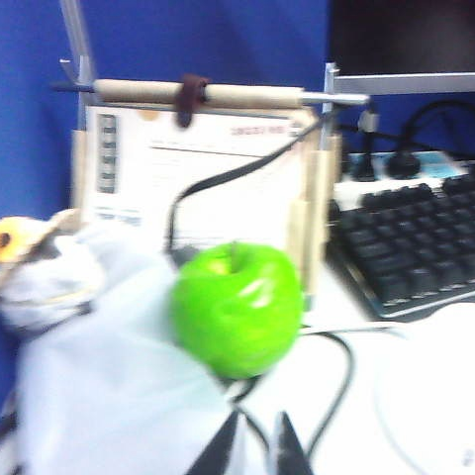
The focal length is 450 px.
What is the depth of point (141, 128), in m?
0.339
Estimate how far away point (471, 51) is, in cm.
37.6
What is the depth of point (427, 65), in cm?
37.7
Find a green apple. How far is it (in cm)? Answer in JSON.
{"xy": [237, 308], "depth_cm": 24.0}
